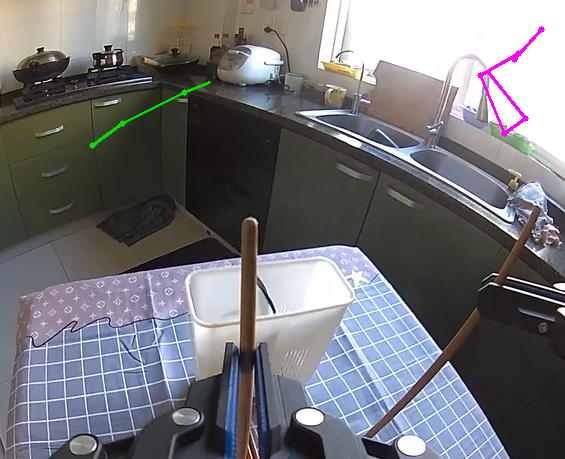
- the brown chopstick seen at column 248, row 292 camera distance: 11 cm
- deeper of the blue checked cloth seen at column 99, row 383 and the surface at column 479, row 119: The surface at column 479, row 119
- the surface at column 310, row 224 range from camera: 118 cm
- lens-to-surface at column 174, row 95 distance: 151 cm
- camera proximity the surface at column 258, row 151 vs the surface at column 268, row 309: The surface at column 268, row 309
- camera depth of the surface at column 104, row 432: 26 cm
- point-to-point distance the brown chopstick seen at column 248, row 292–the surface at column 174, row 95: 166 cm
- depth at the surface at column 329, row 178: 106 cm
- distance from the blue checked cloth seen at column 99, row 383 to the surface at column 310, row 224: 95 cm
